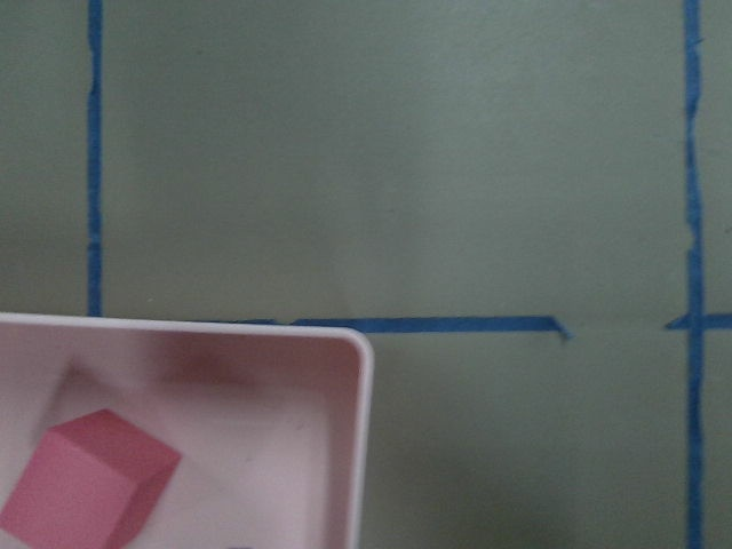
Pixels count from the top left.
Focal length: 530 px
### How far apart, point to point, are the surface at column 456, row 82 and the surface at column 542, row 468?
The distance of the surface at column 456, row 82 from the surface at column 542, row 468 is about 25.8 cm.

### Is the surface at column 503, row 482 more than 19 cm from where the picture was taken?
yes

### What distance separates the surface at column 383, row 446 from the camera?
The estimated depth of the surface at column 383, row 446 from the camera is 34.7 cm.

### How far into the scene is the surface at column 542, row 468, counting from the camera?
The estimated depth of the surface at column 542, row 468 from the camera is 34.1 cm.

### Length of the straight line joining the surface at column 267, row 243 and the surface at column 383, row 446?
The straight-line distance between the surface at column 267, row 243 and the surface at column 383, row 446 is 15.5 cm.

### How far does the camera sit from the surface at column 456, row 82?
The camera sees the surface at column 456, row 82 at a depth of 35.1 cm.

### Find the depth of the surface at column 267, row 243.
The image puts the surface at column 267, row 243 at a depth of 35.5 cm.

